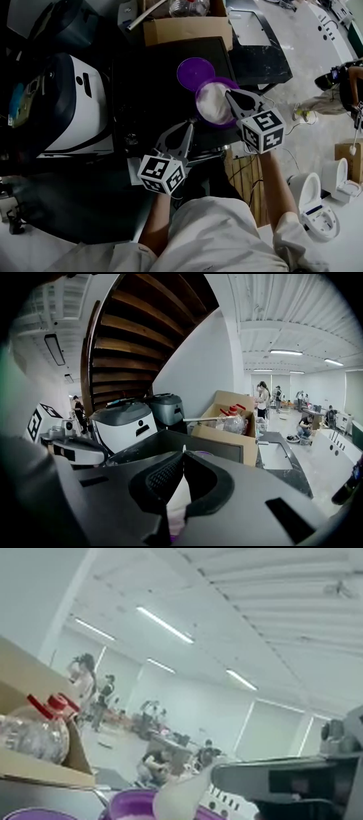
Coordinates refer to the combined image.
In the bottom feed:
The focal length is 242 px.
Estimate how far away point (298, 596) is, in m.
2.200
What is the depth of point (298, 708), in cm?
460.9
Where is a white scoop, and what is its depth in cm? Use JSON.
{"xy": [172, 803], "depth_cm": 25.0}
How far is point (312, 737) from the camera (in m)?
4.425
